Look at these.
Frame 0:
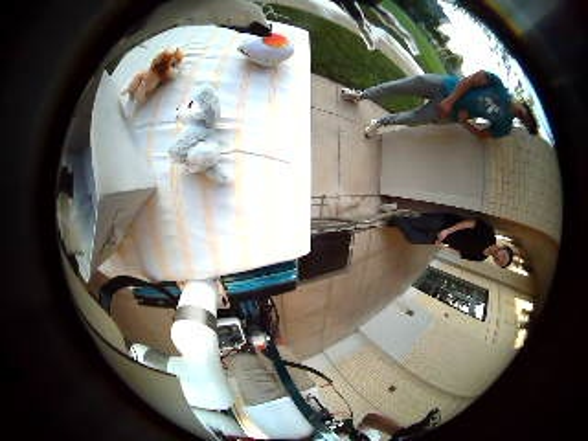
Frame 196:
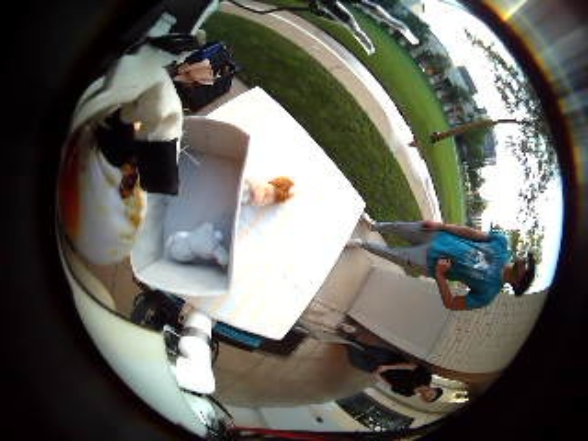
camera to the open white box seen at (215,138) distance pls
Approximately 11 inches.
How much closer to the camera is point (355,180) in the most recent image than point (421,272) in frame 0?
72 inches.
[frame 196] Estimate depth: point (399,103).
Approximately 98 inches.
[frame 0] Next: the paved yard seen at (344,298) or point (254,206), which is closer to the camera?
Point (254,206).
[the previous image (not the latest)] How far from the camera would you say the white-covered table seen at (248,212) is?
Approximately 11 inches.
